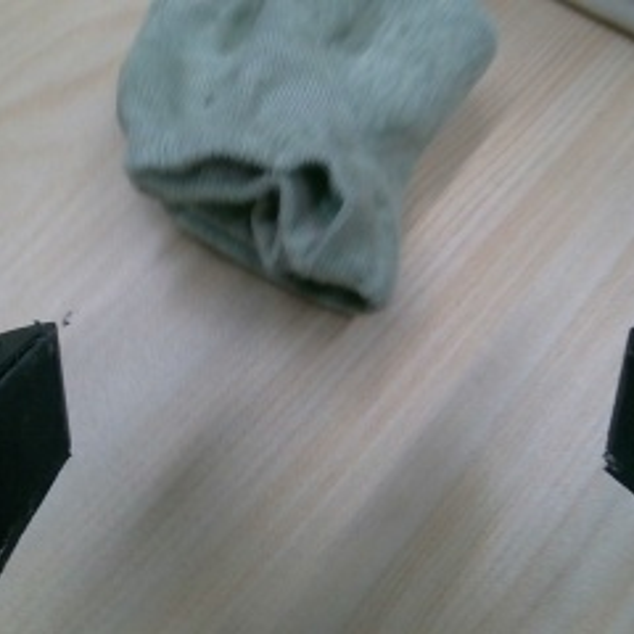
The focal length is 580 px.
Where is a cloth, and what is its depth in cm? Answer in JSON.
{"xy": [307, 130], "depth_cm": 11.3}
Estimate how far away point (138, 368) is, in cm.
13.3
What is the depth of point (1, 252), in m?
0.143
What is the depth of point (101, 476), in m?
0.124
